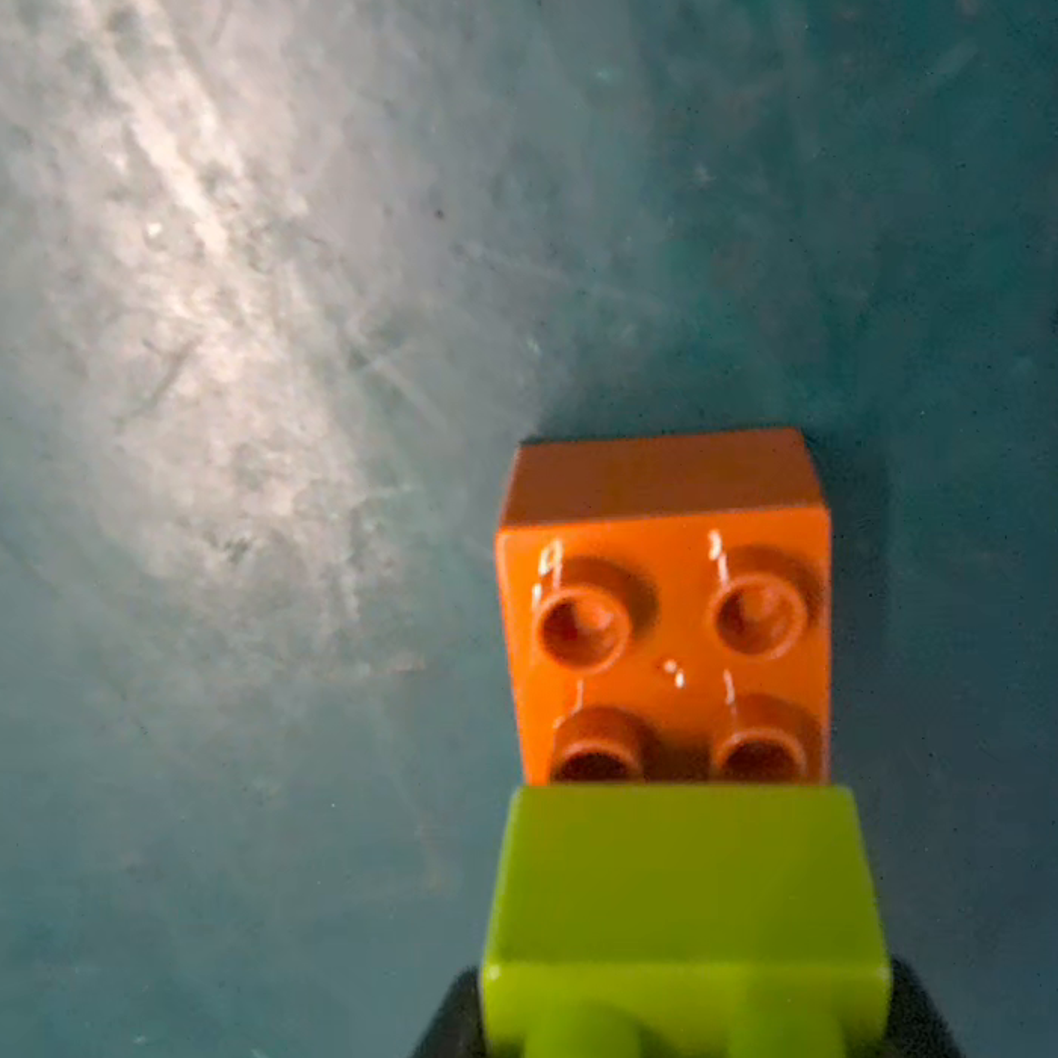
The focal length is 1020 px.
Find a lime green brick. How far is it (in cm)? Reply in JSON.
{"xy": [686, 977], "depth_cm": 7.9}
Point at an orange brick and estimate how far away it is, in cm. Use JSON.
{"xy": [667, 541], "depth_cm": 9.6}
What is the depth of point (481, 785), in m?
0.129
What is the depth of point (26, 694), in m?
0.122
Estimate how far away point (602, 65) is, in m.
0.098
